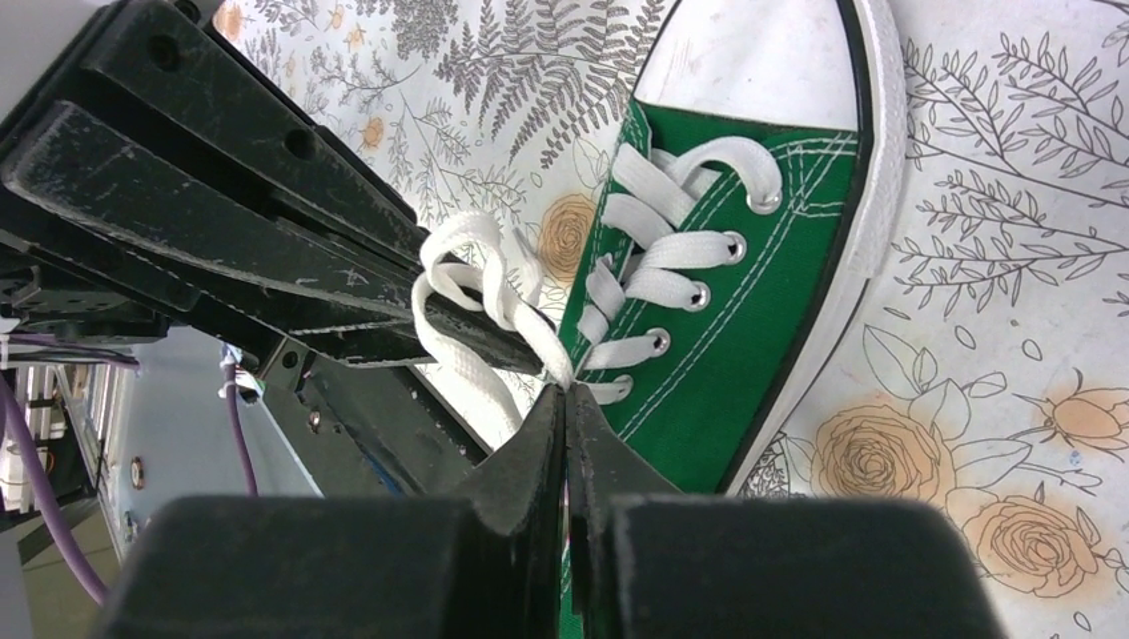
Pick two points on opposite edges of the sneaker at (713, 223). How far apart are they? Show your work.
Actual size ≈ 8.3 cm
Edge pixels: (607, 190), (872, 273)
Size in pixels = √((872 − 607)² + (273 − 190)²) = 278 px
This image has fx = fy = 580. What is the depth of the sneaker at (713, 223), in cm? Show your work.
Depth = focal length × actual size ÷ size in pixels = 580 × 8.3 ÷ 278 = 17.3 cm
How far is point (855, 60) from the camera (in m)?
0.150
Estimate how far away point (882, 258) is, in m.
0.177
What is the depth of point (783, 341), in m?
0.171
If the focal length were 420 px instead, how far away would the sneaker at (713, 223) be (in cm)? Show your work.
Depth = focal length × actual size ÷ size in pixels = 420 × 8.3 ÷ 278 = 12.5 cm
